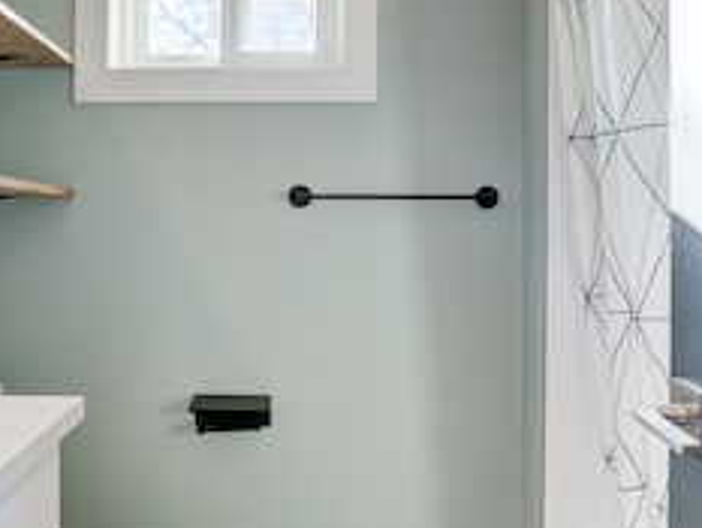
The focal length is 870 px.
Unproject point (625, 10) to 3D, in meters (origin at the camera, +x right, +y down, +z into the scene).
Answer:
(0.49, -0.46, 1.60)

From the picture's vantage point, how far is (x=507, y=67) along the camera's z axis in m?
2.21

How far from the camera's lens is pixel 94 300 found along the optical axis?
216 cm

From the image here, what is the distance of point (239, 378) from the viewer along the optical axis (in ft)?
7.19

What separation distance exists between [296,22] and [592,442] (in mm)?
1268

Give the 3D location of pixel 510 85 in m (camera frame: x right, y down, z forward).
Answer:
(0.39, -0.45, 2.21)

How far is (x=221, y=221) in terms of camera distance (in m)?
2.18

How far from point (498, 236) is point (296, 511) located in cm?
86

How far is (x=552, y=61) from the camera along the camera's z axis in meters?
1.97

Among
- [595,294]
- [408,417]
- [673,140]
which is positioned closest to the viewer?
[673,140]

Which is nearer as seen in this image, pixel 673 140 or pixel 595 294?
pixel 673 140

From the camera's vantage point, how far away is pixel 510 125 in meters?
2.21

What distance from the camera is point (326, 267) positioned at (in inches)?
86.6

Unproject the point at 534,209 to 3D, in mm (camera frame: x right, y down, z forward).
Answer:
(424, -131, 2088)

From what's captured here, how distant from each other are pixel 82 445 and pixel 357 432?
0.69 meters

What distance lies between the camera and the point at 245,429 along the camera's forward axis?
2.17 metres

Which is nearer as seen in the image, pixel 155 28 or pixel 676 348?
pixel 676 348

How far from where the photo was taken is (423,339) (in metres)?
2.22

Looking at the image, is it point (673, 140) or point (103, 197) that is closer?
point (673, 140)

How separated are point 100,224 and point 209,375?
0.47m

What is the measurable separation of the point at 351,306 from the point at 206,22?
2.77ft

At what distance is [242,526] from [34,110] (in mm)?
1175

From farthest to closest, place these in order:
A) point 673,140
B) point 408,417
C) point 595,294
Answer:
point 408,417 > point 595,294 > point 673,140
